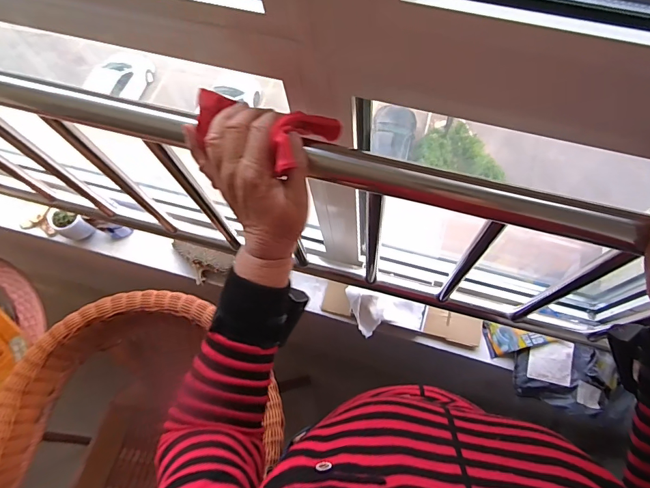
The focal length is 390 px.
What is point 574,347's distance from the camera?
27.78 inches

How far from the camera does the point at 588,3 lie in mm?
274

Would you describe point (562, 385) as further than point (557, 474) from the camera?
Yes

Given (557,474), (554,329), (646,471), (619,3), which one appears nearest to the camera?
(619,3)

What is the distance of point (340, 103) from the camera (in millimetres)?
405

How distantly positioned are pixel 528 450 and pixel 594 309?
575 millimetres

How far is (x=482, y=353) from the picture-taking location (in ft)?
2.581

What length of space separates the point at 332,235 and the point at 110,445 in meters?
0.905

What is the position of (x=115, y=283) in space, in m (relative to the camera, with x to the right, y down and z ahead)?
(-1.020, 0.198, 2.051)

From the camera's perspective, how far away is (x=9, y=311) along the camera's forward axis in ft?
3.471

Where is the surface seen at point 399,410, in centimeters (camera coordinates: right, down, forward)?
(6.7, 14.8, 34.3)

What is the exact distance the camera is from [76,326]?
874 mm

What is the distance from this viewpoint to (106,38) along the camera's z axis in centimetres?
52.3

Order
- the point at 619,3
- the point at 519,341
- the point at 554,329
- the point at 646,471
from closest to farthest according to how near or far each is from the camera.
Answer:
the point at 619,3 < the point at 646,471 < the point at 554,329 < the point at 519,341

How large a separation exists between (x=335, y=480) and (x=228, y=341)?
17.9 cm

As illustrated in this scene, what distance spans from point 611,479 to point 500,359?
50.0 centimetres

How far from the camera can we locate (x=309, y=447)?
0.312 meters

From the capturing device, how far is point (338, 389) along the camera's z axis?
5.056ft

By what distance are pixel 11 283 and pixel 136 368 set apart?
0.400 m

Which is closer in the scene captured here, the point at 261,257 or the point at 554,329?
the point at 261,257

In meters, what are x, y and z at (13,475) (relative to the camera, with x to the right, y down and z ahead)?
(-0.642, 0.481, 0.887)

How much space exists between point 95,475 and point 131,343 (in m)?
0.425

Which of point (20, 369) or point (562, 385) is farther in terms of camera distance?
point (20, 369)
